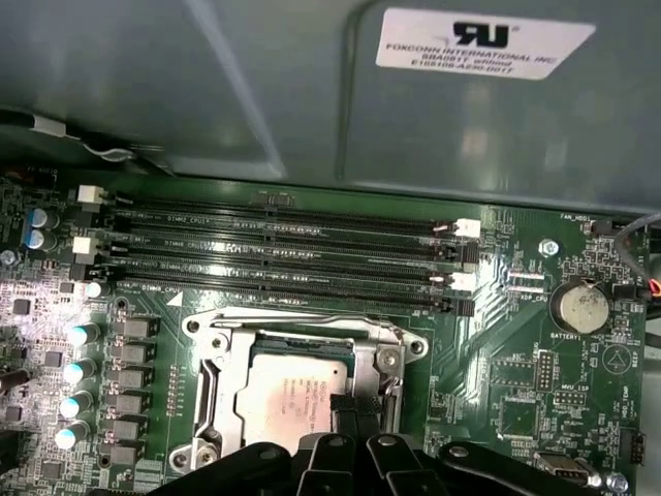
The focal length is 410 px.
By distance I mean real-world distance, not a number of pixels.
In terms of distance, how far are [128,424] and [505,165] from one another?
0.561ft

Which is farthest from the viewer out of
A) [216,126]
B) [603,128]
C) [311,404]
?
[311,404]

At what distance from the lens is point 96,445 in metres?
0.170

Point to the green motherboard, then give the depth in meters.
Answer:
(506, 414), 0.169 meters

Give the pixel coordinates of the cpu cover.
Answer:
[238, 366]

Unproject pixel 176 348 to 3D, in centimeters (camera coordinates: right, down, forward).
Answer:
(-6.5, 4.0, 17.1)

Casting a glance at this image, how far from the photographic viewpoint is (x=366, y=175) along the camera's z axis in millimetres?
153

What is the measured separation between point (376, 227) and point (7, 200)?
0.159 metres

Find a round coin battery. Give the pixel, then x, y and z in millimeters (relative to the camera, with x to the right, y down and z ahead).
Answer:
[578,304], at (101, 21, 165)

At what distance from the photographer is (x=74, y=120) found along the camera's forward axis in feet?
0.429

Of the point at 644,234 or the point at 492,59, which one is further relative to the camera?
the point at 644,234

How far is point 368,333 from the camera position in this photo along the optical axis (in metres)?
0.168

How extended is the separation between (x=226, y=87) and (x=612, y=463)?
20.3cm

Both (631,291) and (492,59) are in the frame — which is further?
(631,291)

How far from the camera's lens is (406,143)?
11.4 centimetres

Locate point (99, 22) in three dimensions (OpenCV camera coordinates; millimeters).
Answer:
(-42, -42, 73)

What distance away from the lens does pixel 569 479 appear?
0.154 metres

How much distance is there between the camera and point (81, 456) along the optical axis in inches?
6.68

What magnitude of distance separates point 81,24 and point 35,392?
160 millimetres

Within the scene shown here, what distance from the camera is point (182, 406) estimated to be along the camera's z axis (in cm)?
17.0
